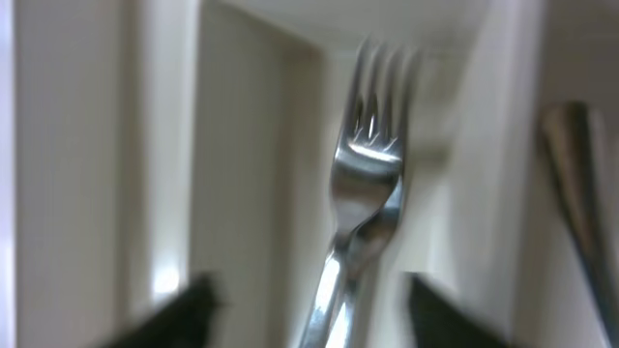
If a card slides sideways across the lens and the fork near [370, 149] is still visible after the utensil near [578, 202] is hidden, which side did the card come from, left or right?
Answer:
Right.
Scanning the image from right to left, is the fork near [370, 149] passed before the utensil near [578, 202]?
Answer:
No.
